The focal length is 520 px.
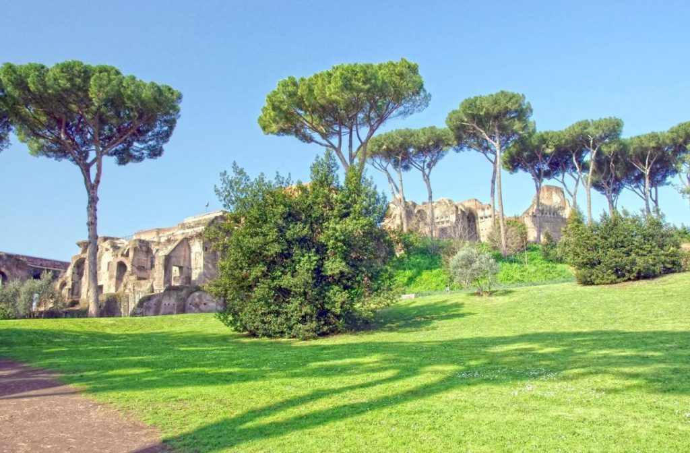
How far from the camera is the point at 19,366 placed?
9.65 m

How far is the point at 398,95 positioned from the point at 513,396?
66.4ft

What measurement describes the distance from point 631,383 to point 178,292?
74.8ft

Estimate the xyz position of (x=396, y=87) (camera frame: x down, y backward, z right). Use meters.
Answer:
(-6.51, -24.19, 2.41)

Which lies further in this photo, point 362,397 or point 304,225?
point 304,225

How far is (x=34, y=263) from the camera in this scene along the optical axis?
42.3m

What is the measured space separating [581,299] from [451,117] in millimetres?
20675

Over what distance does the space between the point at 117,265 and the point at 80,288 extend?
387cm

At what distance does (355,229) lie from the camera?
14.8 metres

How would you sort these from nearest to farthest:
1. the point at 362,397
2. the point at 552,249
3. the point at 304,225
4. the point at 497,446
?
the point at 497,446 < the point at 362,397 < the point at 304,225 < the point at 552,249

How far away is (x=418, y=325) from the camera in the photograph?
14.9 meters

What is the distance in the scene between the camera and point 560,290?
60.5 ft

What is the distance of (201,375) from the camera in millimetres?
8195

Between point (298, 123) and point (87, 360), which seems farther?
point (298, 123)

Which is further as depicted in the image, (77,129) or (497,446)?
(77,129)

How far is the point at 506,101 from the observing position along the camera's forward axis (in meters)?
31.8

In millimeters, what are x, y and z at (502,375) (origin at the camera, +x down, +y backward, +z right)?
(2029, -7062, 2148)

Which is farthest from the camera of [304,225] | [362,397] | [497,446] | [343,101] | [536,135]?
[536,135]

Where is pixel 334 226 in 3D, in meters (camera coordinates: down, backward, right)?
(-0.01, -14.73, -0.30)

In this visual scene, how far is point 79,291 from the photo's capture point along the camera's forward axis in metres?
38.0

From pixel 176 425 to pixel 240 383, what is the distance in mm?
1902

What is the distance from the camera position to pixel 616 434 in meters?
4.48

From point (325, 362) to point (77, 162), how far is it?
2010 cm
